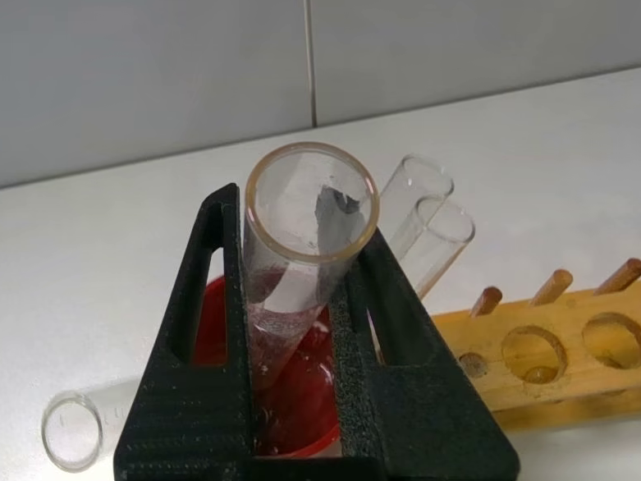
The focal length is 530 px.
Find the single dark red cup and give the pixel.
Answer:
[299, 413]

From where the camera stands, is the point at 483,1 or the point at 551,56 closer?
the point at 483,1

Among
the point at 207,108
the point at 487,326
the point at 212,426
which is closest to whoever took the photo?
the point at 212,426

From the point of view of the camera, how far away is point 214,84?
1.101ft

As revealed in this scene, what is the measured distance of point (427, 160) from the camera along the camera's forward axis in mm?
381

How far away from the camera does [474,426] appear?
0.250 ft

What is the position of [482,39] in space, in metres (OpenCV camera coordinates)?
(0.101, -0.128, 0.352)

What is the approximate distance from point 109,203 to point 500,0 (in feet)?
0.945

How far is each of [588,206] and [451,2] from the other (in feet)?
0.498

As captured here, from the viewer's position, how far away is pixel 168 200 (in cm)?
37.2

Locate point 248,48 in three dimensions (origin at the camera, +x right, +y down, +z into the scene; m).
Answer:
(-0.044, -0.117, 0.314)

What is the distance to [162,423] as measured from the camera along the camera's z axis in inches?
2.84

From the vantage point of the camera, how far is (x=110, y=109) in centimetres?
33.4

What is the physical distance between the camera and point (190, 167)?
38.6 centimetres

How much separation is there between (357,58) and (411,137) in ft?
0.250

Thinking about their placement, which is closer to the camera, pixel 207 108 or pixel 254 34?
pixel 254 34

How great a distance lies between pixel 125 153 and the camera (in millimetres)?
375

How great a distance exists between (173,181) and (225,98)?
0.076 m
